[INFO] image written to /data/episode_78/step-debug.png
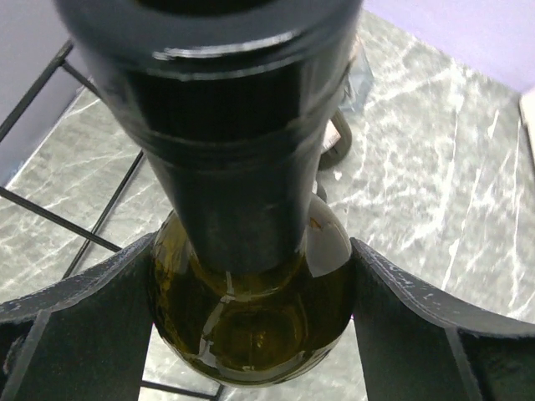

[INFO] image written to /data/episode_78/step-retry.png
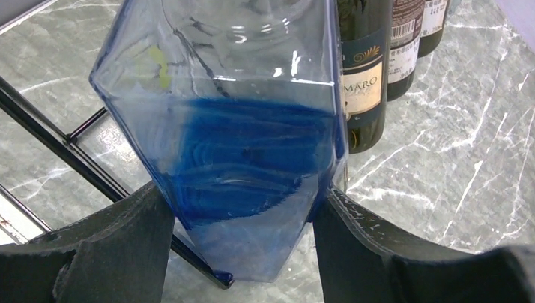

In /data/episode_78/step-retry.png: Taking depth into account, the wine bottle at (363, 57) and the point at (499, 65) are 43.7 cm apart.
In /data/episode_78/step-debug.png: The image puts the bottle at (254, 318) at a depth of 11.2 cm.
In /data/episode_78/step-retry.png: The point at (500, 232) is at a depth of 47.8 cm.
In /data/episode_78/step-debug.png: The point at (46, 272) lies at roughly 38.0 cm from the camera.
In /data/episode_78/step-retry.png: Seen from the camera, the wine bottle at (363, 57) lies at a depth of 25.0 cm.
